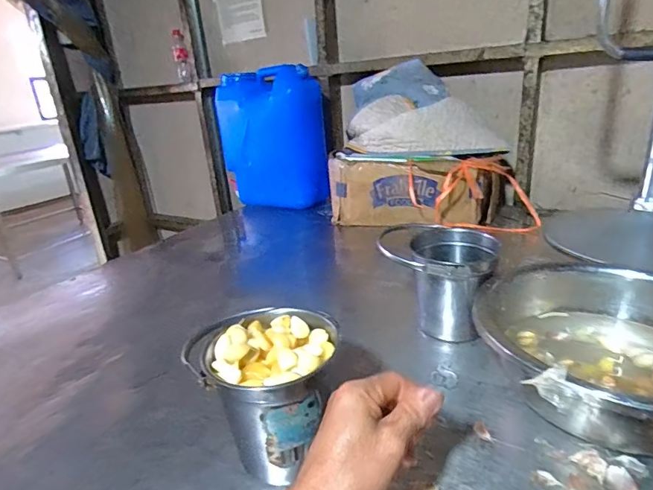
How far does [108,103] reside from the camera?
6.327 ft

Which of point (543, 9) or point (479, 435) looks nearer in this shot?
point (479, 435)

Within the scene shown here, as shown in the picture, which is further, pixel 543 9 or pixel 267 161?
pixel 267 161

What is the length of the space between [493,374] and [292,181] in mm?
947

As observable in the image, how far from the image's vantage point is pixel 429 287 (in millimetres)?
626

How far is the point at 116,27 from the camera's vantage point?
1997 millimetres

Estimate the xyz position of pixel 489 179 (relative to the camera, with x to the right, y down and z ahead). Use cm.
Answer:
(39.3, -15.9, 103.5)

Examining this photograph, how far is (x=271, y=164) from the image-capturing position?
134.0cm

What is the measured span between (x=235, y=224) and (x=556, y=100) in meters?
0.996

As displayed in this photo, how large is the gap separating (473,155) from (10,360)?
1009mm

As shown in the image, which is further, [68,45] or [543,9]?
[68,45]

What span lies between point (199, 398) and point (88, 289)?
47.7 centimetres

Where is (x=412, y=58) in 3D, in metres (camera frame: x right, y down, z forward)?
(0.245, -0.529, 1.217)

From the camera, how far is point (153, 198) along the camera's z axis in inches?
82.43

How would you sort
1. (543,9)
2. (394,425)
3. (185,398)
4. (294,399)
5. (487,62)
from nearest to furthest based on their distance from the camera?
(394,425) < (294,399) < (185,398) < (543,9) < (487,62)

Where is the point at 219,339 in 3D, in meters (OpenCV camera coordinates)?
(-0.111, 0.098, 0.445)

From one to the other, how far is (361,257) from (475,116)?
0.461 metres

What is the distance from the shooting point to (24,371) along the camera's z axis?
623mm

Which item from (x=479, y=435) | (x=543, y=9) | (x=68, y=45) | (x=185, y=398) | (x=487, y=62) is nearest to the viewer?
(x=479, y=435)

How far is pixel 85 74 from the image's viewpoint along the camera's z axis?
1.879 m

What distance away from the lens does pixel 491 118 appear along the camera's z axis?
48.58 inches

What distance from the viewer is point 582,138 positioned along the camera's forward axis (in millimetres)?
1129

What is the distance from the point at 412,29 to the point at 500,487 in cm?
122.5
